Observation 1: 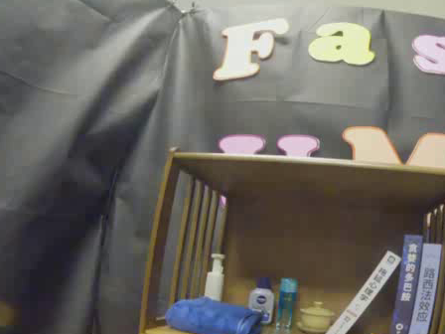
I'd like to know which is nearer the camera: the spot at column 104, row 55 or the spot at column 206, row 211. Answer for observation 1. spot at column 206, row 211
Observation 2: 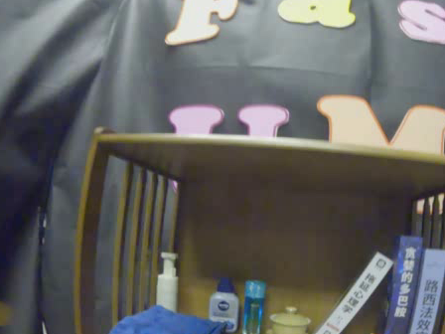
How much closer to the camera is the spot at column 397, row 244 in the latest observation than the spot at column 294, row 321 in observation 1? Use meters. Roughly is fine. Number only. 0.29
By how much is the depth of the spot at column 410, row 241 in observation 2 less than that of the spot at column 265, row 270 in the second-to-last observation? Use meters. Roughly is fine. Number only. 0.40
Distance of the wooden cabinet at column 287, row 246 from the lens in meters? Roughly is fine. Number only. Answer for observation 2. 0.67
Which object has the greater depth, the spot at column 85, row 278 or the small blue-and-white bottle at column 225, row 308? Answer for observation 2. small blue-and-white bottle at column 225, row 308
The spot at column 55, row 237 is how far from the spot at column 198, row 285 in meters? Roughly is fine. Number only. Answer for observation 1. 0.43
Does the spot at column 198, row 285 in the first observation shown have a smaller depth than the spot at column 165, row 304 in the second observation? No.
